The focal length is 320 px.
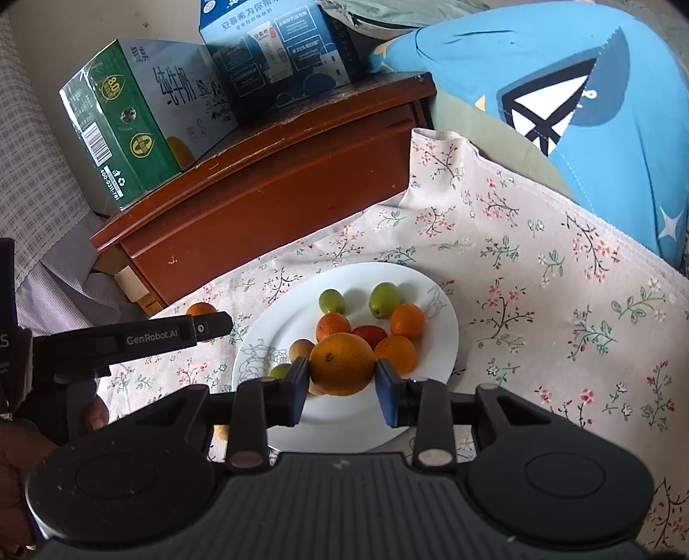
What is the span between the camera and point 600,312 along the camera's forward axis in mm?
179

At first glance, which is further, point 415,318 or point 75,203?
point 75,203

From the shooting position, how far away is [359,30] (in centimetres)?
37.3

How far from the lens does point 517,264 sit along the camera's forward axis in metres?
0.274

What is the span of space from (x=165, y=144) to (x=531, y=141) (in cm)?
36.9

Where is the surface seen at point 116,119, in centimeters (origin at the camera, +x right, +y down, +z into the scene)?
(-26.3, -20.0, 26.9)

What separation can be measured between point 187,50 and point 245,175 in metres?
0.307

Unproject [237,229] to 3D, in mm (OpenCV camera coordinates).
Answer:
(-135, -79, 404)

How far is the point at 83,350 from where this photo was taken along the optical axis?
0.368 ft

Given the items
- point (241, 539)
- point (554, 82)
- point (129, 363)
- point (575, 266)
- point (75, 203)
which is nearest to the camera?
point (241, 539)

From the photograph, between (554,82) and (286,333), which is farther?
(286,333)

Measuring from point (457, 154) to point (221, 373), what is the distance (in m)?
0.353

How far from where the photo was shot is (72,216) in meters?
0.502

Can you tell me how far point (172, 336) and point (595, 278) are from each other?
0.896ft

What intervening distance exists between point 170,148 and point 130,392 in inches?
12.36

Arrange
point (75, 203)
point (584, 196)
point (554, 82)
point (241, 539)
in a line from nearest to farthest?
1. point (241, 539)
2. point (554, 82)
3. point (584, 196)
4. point (75, 203)

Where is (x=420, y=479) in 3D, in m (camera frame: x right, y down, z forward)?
(0.015, 0.035, 0.050)

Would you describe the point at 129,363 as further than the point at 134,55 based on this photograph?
Yes

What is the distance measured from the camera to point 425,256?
1.070ft

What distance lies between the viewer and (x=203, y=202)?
14.50 inches

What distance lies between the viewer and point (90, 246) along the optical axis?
0.533m

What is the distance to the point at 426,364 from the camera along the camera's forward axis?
23.0 centimetres

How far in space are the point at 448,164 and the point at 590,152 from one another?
20.5 cm
